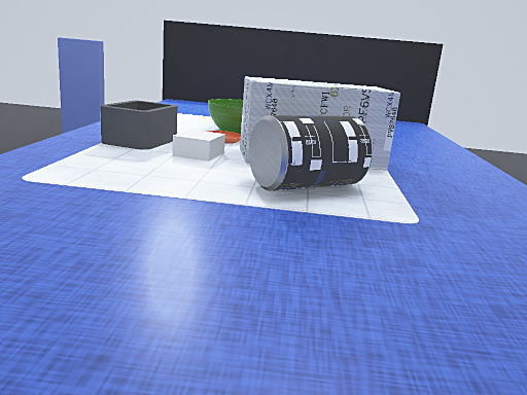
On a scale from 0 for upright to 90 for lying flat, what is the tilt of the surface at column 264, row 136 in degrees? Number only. 0
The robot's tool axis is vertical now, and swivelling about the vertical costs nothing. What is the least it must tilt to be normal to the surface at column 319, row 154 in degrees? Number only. 81
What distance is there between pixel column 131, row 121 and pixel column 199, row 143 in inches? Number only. 3.8
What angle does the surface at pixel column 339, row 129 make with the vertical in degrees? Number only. 51
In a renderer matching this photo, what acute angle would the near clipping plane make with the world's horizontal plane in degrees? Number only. 72
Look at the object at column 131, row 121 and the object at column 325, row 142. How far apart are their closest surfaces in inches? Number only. 6.6
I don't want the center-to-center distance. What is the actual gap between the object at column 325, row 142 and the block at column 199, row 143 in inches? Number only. 3.3
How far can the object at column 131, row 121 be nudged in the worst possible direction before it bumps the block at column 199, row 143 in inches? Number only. 1.5
